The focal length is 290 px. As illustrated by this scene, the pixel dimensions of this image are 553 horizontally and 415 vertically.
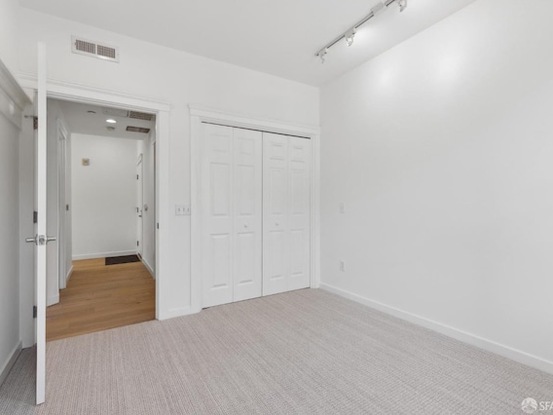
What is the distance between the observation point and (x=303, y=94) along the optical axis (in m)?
3.79

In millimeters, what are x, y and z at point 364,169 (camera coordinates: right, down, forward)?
(986, -430, 3261)

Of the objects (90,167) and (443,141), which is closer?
(443,141)

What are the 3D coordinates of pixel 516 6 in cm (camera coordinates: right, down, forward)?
(171, -144, 209)

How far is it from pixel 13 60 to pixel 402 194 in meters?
3.45

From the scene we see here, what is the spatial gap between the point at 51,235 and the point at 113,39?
227 cm

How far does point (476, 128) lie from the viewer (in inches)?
91.2

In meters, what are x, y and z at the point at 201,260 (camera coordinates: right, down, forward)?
(-0.80, 0.56, 3.07)

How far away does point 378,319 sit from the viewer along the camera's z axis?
2.87m

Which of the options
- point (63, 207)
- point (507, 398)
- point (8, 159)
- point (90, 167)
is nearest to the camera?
point (507, 398)

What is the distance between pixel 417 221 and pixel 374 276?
2.56ft

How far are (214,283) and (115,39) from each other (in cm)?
256

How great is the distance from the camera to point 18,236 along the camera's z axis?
2.27 metres

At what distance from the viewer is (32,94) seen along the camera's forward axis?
7.76 feet

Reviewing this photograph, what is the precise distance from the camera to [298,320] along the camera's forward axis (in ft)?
9.24

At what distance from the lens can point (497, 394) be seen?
5.70ft

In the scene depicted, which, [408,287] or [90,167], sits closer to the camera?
[408,287]

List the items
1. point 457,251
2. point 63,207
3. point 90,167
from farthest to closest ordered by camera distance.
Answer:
point 90,167
point 63,207
point 457,251

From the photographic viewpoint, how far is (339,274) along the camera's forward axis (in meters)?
3.61

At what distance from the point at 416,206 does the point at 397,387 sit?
1579mm

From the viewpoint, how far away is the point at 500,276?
2191mm

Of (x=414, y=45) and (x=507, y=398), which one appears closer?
(x=507, y=398)

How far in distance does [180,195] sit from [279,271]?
1.56 metres
